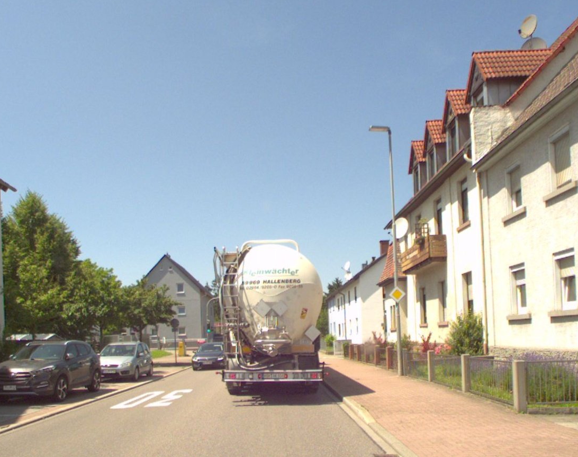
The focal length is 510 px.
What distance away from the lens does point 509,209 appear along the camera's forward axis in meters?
16.2

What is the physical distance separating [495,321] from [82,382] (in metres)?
13.1

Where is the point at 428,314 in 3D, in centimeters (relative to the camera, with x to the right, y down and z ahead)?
(639, 395, 2370)

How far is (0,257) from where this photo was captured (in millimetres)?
22099

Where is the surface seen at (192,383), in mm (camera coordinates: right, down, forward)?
(-3631, 5663, 18304)

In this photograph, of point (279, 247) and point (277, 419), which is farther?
point (279, 247)

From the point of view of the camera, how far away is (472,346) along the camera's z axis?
17.2m

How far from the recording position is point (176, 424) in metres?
8.65

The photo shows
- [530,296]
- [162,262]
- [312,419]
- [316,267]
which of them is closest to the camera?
[312,419]

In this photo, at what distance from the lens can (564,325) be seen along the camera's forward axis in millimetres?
12820

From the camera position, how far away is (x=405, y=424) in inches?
319

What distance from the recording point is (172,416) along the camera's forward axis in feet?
32.6

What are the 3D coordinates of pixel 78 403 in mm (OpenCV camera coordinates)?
(-5553, 4503, 12645)

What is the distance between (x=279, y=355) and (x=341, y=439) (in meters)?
6.92

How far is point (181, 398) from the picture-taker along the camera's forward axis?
13.2 metres

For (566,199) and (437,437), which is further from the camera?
(566,199)

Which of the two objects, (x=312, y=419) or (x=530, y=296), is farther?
(x=530, y=296)

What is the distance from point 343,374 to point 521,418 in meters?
10.5

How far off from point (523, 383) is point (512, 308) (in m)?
5.73

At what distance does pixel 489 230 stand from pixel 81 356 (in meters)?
13.5

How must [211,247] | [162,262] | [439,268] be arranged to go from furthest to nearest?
[162,262] → [439,268] → [211,247]

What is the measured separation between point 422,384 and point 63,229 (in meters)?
41.3

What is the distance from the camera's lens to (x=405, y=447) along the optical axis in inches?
258
